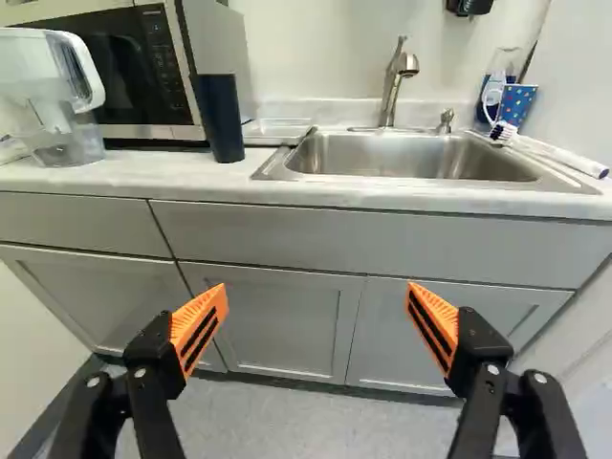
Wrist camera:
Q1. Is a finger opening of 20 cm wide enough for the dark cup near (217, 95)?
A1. yes

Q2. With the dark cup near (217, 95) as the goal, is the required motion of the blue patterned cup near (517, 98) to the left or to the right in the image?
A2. left

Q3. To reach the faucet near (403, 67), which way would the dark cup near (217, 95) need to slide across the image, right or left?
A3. right

